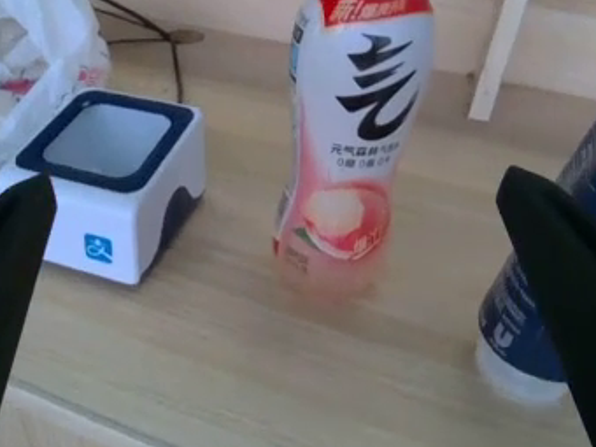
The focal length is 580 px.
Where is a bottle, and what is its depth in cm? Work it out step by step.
Position in the image: (354, 127)
Edge pixels: (290, 76), (425, 88)
Size in the image = √((425 - 290)² + (88 - 76)²) = 136 px
Physical size ≈ 6.0 cm
Distance from the camera = focal length · physical size / size in the image = 580 · 6.0 / 136 = 25.6 cm
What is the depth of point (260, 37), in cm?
66.7
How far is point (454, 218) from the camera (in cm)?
40.3
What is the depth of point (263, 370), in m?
0.297
